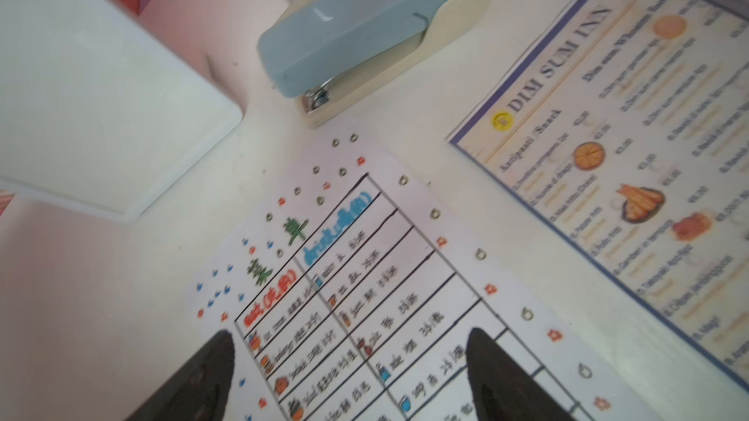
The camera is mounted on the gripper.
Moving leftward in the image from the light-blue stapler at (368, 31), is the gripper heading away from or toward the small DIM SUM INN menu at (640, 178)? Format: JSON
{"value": "away from"}
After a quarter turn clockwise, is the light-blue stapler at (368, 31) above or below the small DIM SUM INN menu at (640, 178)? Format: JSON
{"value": "above"}
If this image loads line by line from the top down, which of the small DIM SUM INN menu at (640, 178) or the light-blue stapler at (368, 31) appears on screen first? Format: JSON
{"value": "the light-blue stapler"}
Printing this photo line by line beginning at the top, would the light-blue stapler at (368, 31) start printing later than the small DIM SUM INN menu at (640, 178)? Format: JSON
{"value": "no"}
